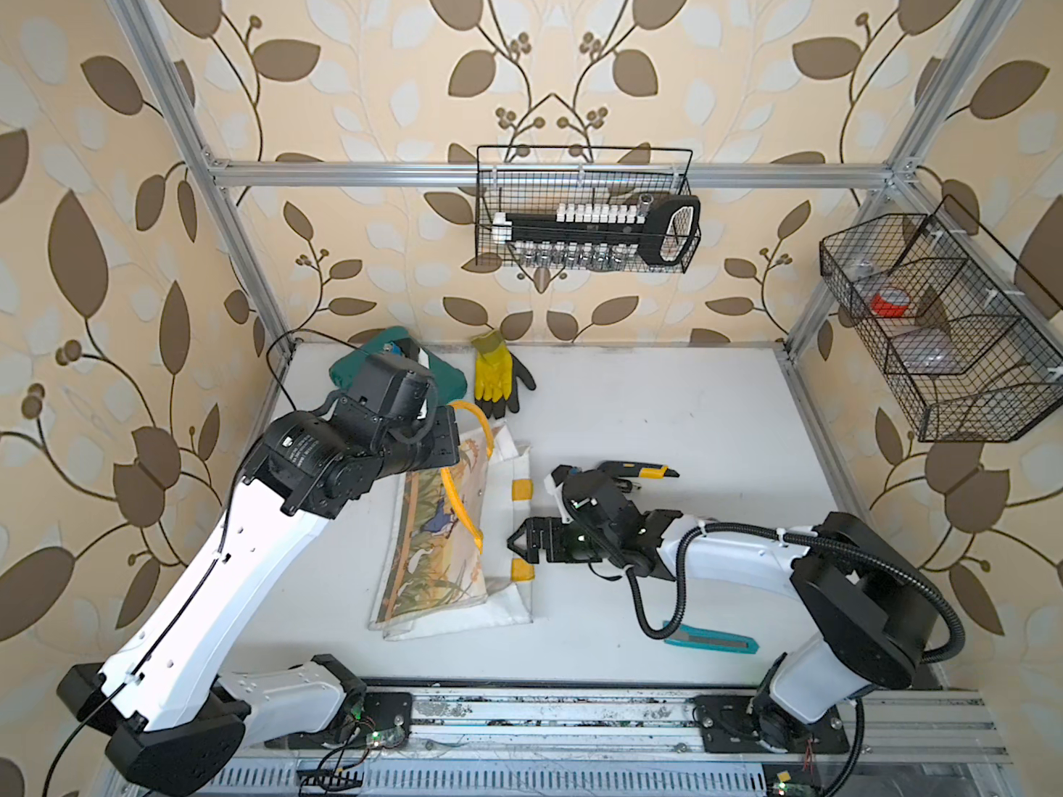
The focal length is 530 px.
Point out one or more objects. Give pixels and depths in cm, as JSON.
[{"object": "aluminium frame", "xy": [1046, 352], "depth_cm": 64.5}, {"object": "red item in basket", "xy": [890, 303], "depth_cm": 81.9}, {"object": "black socket set holder", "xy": [663, 228], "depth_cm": 84.8}]
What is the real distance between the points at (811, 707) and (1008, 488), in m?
0.435
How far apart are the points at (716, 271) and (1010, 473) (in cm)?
58.6
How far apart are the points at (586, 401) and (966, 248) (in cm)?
65.3
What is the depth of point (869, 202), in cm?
97.0
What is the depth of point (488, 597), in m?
0.703
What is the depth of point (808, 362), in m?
1.238
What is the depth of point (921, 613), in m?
0.464
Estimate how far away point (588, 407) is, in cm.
112.5
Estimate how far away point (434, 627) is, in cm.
81.6
